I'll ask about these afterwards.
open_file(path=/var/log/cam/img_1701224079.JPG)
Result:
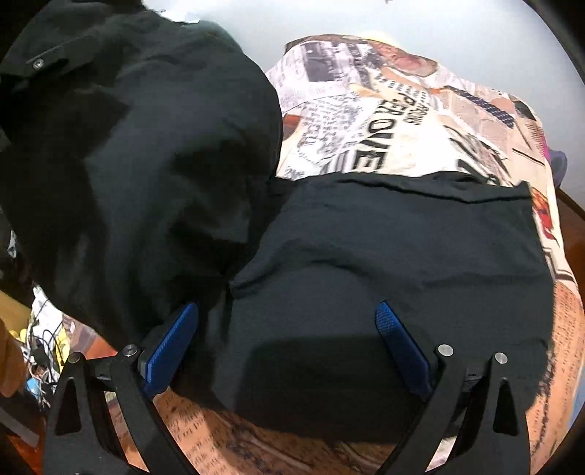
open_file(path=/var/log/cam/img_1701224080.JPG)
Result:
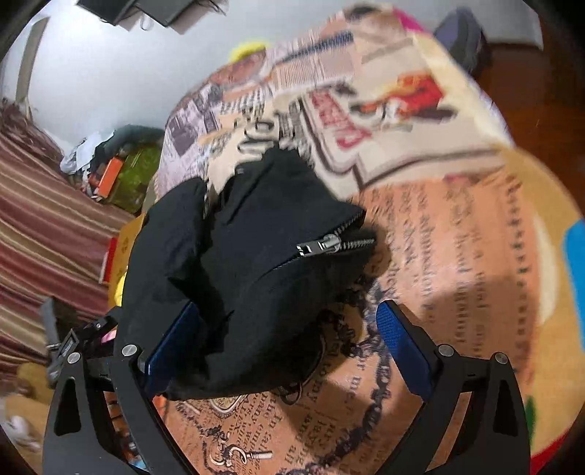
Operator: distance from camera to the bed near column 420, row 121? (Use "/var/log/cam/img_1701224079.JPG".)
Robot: ~9 in.
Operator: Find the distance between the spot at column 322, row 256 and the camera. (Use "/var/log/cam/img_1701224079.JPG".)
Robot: ~5 in.
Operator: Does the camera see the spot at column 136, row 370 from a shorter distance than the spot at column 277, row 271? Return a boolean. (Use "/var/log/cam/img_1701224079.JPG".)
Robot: True
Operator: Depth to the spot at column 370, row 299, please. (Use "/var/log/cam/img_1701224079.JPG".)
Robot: ~5 in.
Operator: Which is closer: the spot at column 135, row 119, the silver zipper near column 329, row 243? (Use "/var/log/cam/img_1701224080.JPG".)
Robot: The silver zipper near column 329, row 243.
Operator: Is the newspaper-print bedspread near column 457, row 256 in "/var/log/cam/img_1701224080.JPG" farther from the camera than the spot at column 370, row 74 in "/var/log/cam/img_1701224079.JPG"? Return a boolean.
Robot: False
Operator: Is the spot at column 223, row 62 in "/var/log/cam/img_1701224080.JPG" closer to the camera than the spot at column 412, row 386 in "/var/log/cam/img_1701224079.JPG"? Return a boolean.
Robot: False
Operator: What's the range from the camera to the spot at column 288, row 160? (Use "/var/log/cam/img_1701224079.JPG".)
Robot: ~13 in.
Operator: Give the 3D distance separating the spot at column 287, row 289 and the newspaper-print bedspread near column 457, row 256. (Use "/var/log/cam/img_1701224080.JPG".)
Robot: ~4 in.
